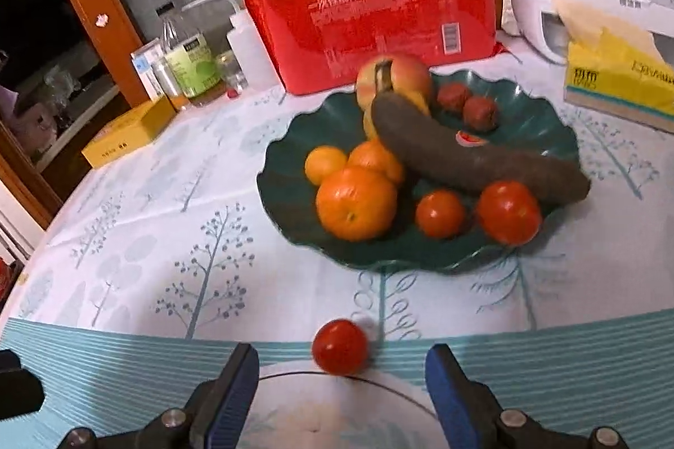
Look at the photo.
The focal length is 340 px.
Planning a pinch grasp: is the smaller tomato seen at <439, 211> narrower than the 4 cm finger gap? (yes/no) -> yes
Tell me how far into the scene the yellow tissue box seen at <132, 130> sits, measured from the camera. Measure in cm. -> The depth is 46.6 cm.
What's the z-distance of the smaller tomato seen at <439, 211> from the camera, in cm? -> Close to 17.9 cm.
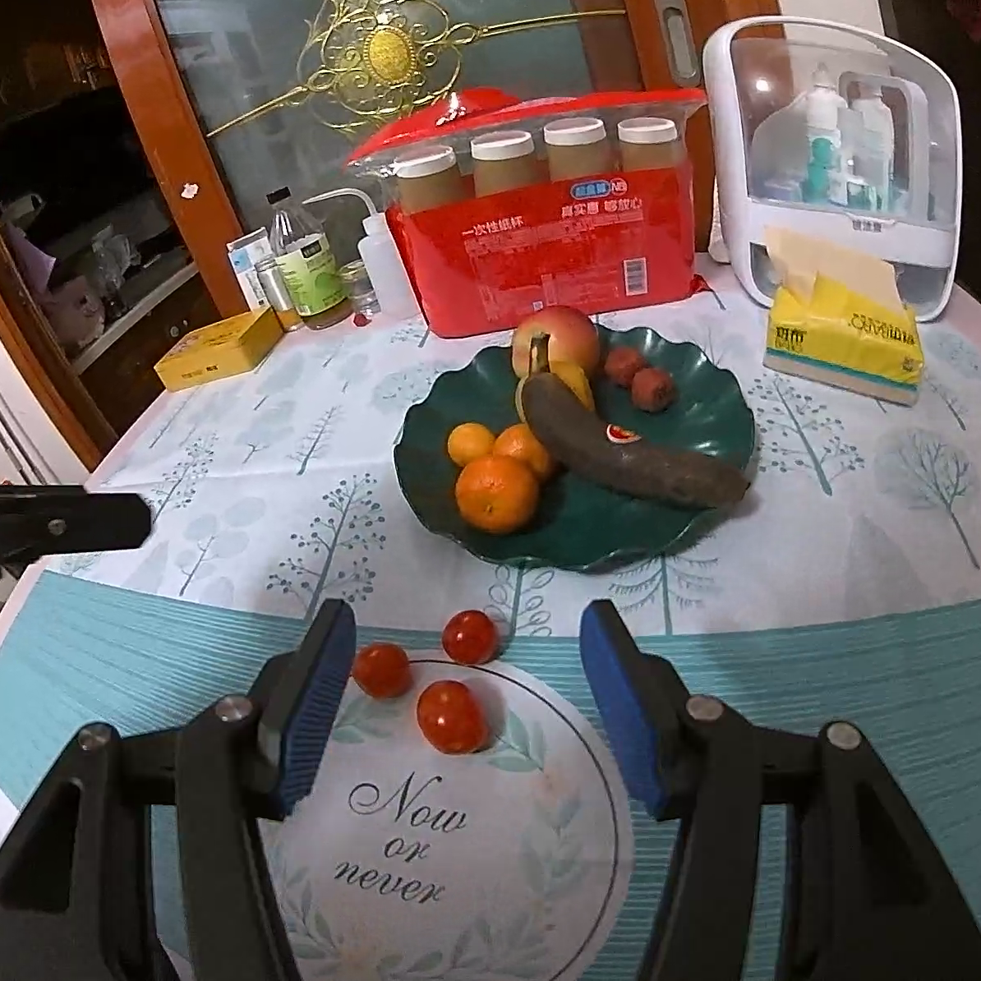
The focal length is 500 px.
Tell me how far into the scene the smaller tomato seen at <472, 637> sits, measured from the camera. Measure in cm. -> The depth is 23.3 cm.
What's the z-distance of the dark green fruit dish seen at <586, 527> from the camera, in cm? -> Close to 28.1 cm.
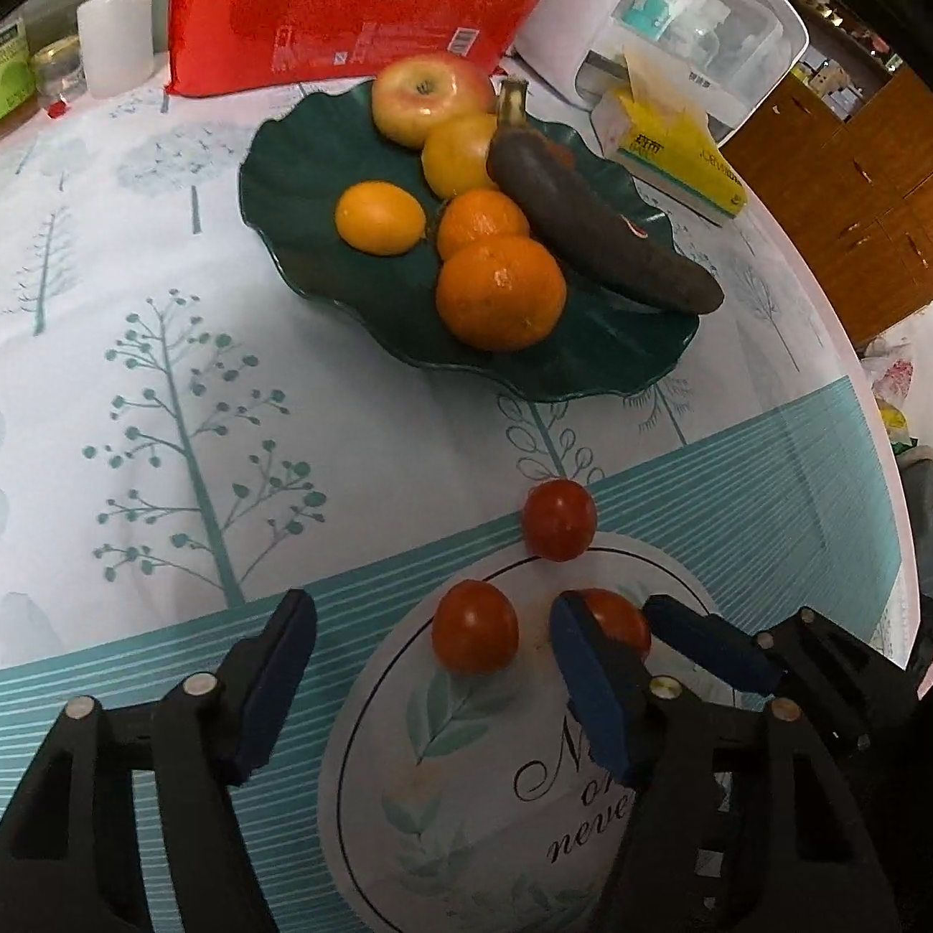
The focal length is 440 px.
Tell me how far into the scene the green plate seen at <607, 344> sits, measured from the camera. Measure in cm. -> The depth is 18.0 cm.
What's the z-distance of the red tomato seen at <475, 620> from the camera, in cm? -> Close to 12.2 cm.
